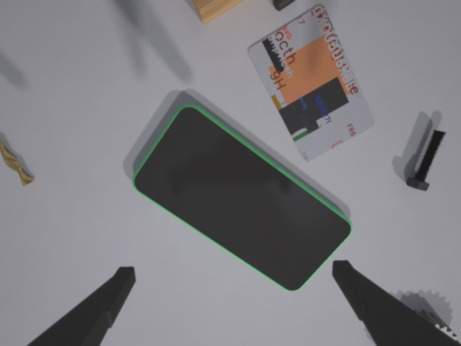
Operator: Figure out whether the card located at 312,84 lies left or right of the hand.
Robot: right
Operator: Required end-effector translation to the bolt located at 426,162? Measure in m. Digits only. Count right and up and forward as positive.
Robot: 0.132, 0.041, 0.064
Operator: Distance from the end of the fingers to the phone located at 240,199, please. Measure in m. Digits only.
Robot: 0.066
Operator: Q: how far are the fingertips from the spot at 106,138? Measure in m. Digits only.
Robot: 0.127
